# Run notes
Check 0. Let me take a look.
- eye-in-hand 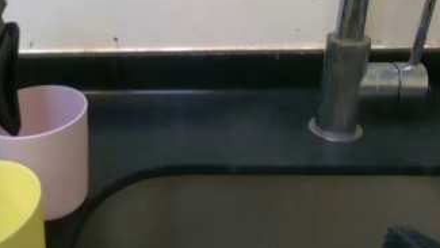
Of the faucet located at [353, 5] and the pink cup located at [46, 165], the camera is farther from the faucet.
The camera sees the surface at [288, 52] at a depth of 19 inches.
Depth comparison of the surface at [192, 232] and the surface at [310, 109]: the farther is the surface at [310, 109].
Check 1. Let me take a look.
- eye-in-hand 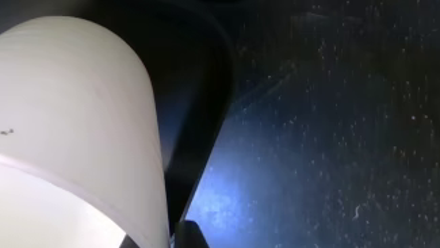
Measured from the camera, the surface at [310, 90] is 7 inches away.
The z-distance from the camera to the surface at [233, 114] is 7 inches.
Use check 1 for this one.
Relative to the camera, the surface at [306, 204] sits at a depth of 7 inches.
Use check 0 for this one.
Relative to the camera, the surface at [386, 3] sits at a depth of 19 inches.
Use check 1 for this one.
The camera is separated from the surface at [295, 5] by 6 inches.
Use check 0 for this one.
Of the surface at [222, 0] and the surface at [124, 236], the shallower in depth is the surface at [124, 236].
